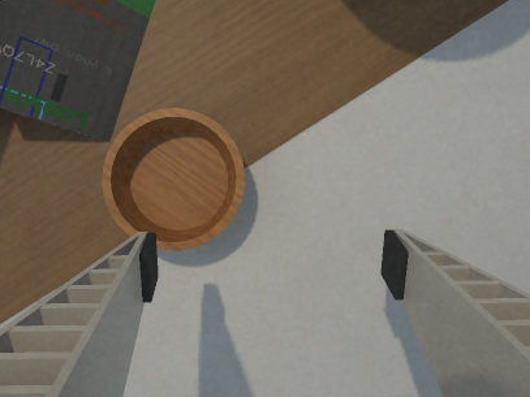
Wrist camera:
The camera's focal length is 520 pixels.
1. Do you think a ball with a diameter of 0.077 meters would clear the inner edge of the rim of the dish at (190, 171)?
No
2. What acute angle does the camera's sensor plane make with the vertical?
88°
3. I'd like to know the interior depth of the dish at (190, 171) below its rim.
0.016 meters
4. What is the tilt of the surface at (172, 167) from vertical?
90°
